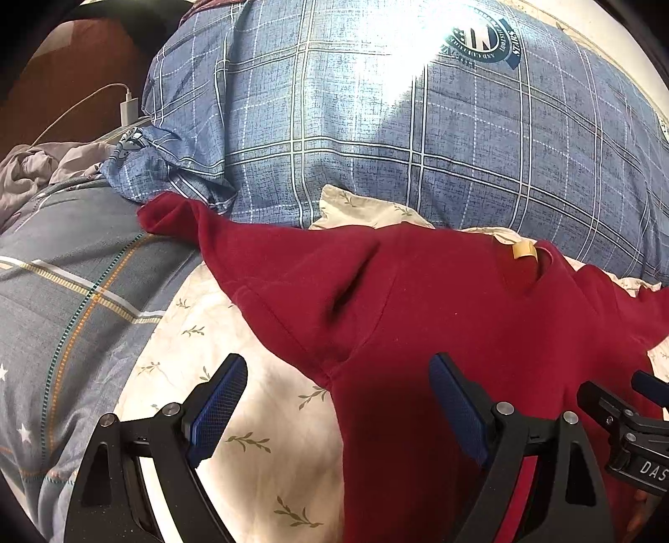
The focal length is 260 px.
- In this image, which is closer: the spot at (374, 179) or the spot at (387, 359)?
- the spot at (387, 359)
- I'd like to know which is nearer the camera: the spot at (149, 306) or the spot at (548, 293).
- the spot at (548, 293)
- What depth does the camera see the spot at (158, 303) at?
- 8.7in
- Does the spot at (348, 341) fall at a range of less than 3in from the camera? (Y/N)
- N
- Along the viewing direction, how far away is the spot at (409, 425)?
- 4.4in
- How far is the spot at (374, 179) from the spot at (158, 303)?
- 11.0in
